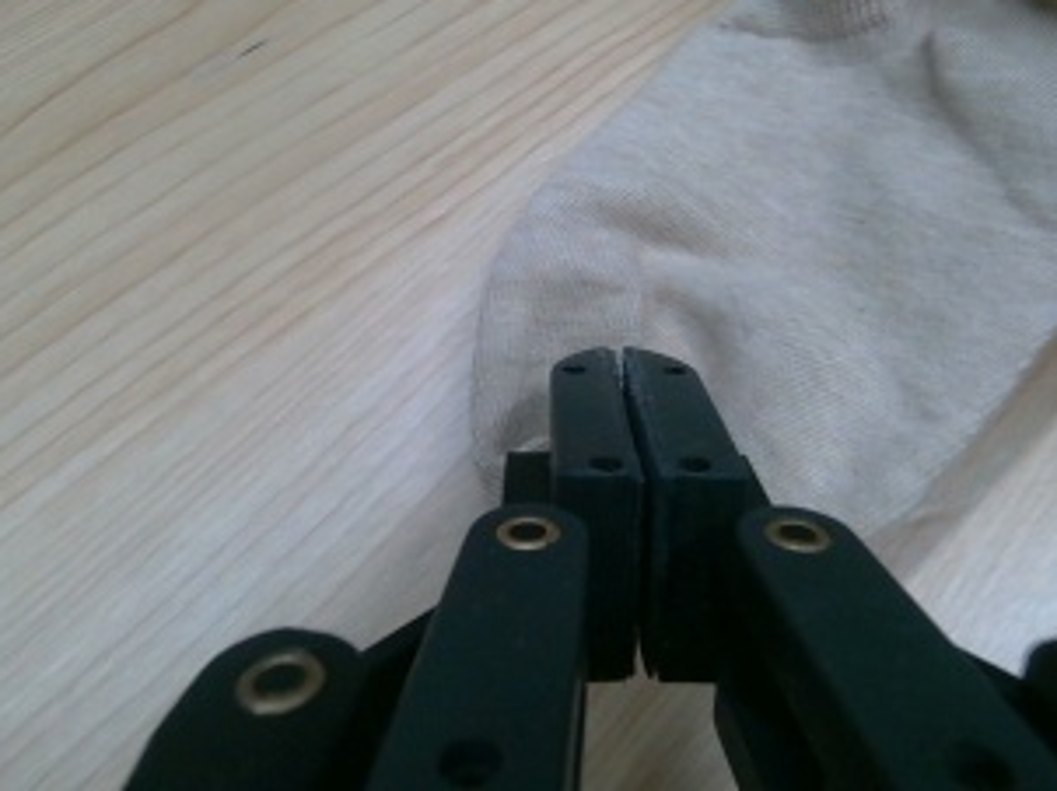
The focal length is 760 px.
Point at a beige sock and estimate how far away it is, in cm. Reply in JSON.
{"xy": [834, 222], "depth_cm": 12.2}
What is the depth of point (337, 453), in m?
0.12
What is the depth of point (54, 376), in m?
0.12
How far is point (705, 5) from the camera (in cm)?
16.0
